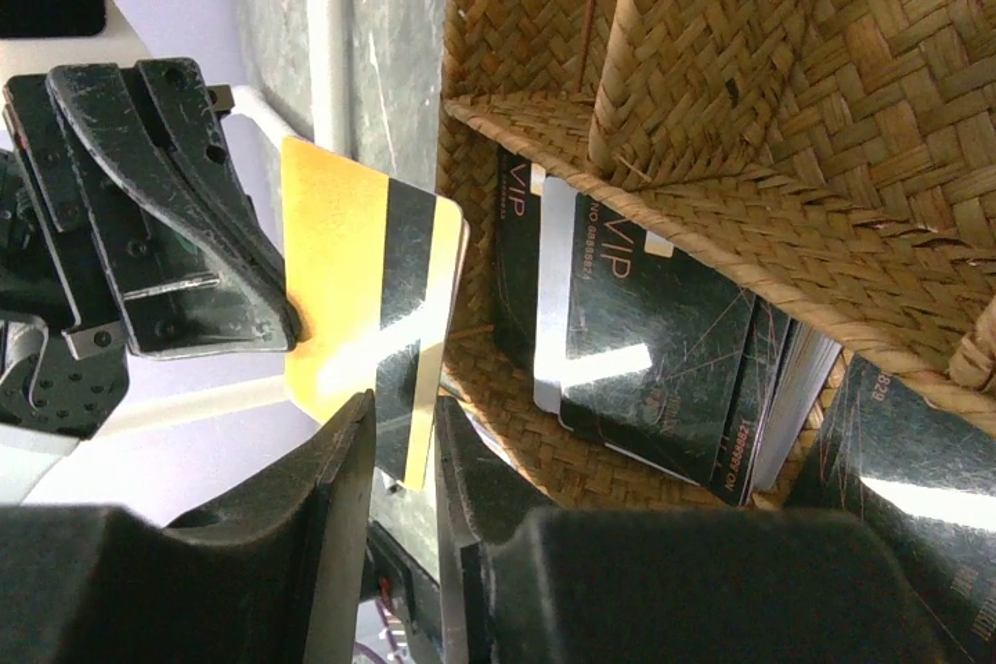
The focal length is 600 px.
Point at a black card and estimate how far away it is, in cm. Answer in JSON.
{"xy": [661, 317], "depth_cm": 17.8}
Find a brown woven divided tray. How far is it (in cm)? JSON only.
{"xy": [779, 125], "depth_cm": 15.8}
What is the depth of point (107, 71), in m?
0.197
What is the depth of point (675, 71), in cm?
13.7
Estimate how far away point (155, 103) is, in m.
0.203
